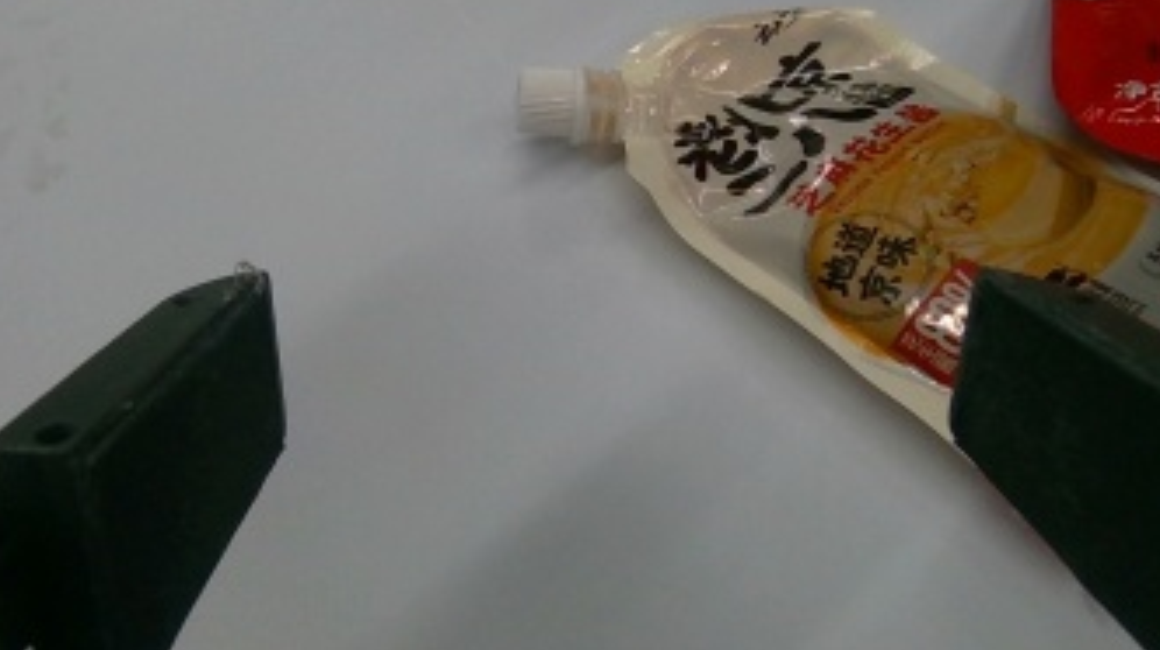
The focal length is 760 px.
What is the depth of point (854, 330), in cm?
15.5
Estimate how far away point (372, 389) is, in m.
0.172
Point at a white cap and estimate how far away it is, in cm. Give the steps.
Pixel: (553, 89)
Edge pixels: (518, 104), (585, 104)
Apparent size = 585 - 518 = 67 px
True size ≈ 1.7 cm
Distance = focal length × true size / apparent size = 760 × 1.7 / 67 = 19.3 cm
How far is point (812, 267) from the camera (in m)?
0.162
